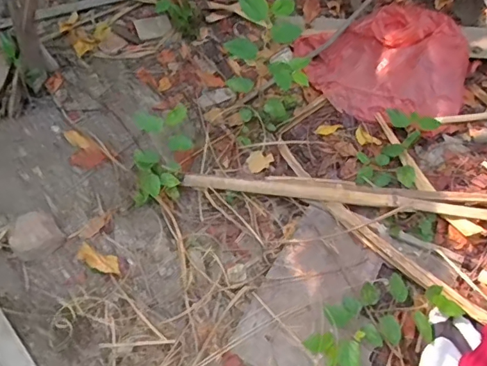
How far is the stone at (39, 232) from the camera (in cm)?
83.3
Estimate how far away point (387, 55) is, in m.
1.105
